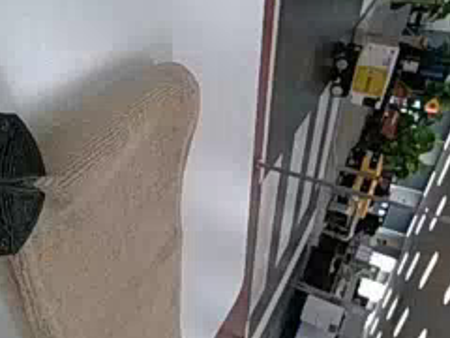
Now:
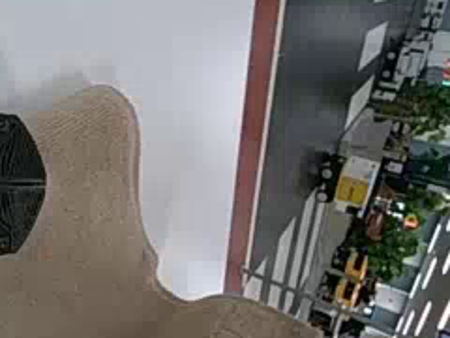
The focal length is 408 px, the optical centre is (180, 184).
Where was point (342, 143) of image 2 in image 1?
[357, 31]
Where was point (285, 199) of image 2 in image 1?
[300, 94]
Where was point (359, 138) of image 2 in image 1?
[375, 25]
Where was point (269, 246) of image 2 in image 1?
[284, 141]
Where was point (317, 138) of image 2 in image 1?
[332, 26]
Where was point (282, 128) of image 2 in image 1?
[294, 8]
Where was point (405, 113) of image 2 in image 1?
out of view
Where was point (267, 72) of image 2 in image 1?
out of view
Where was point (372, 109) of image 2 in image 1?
out of view
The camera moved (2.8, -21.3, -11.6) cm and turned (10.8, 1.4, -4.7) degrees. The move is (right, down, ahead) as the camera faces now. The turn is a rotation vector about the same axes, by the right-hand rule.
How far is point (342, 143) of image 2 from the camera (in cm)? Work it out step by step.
In image 1: (357, 31)
Lens distortion: small
With the camera's turn undone = (357, 31) rotated by (-10.8, -1.4, 4.7) degrees = (346, 128)
Parallax in y = 128 − 143 = -15 px
Pixels from centre = 128 − 184 = -56 px
Depth = (focal length × move down − pixels from centre × move ahead) ÷ parallax = (408 × (-21.3) − (-56) × (-11.6)) ÷ (-15) = (-8690.4 − 649.6) ÷ (-15) = -9340 ÷ (-15) = 622.7 cm
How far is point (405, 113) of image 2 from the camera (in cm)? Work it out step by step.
In image 1: out of view, so can't triangulate
Estimated depth ≈ 783.1 cm
